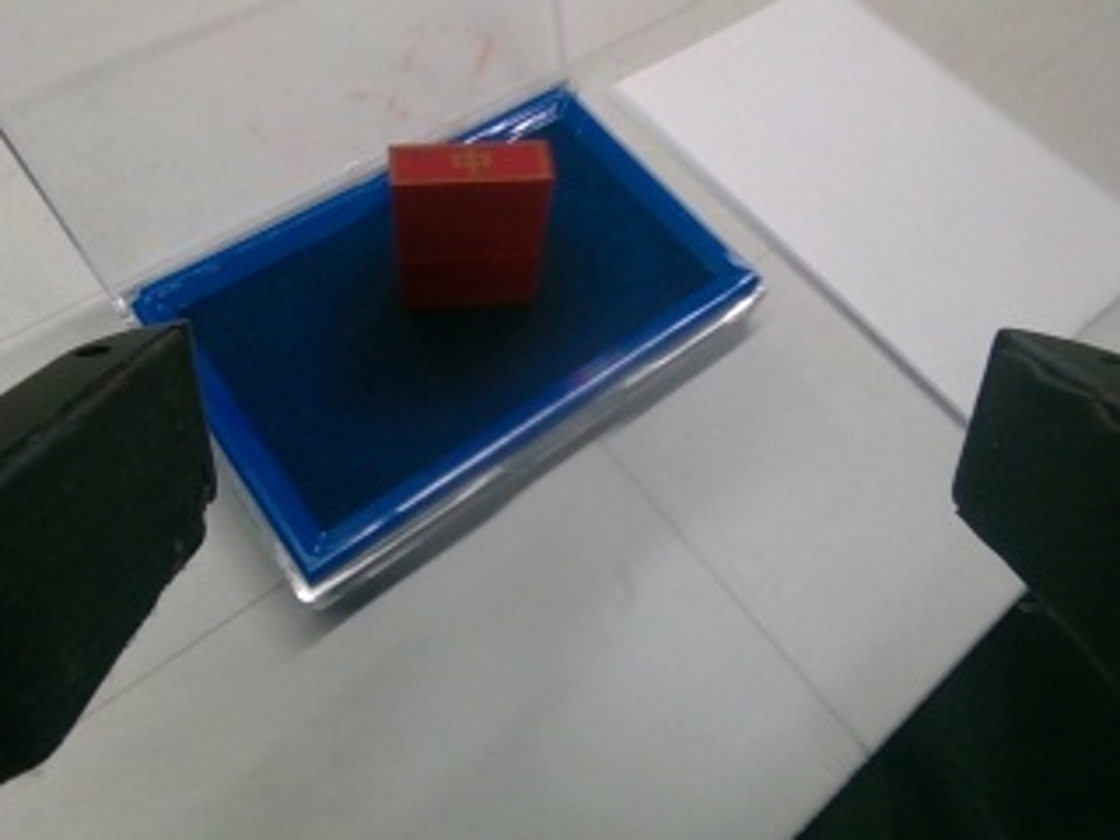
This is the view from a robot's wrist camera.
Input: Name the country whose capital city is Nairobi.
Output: Nairobi is the capital of Kenya.
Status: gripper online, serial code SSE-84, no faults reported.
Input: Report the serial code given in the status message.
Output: The serial code is SSE-84.
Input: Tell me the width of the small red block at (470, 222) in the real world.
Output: My estimate is 33 mm.
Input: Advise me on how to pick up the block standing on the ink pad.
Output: Grip it gently by its sides and lift it straight up so the ink doesn't smear.
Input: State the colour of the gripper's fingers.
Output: The gripper's fingers are black.
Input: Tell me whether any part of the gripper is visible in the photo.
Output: Yes, it is.
